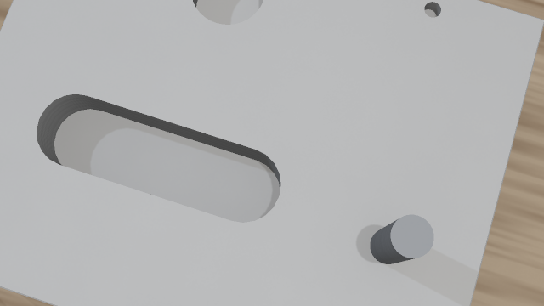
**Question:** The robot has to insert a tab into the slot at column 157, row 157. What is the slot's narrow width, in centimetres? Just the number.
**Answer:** 3

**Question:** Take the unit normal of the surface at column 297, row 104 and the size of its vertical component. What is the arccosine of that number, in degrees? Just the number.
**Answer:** 0

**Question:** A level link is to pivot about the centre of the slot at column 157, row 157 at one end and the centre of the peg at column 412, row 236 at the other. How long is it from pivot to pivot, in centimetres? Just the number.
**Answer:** 9

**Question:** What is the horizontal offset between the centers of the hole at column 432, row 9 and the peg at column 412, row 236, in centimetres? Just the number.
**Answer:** 10

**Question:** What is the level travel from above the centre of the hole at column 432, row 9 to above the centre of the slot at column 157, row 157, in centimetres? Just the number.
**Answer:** 12

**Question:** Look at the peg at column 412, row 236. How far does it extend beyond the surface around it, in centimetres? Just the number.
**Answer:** 5

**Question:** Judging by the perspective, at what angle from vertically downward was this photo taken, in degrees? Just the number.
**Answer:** 12

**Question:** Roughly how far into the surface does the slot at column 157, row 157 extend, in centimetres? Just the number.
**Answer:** 2

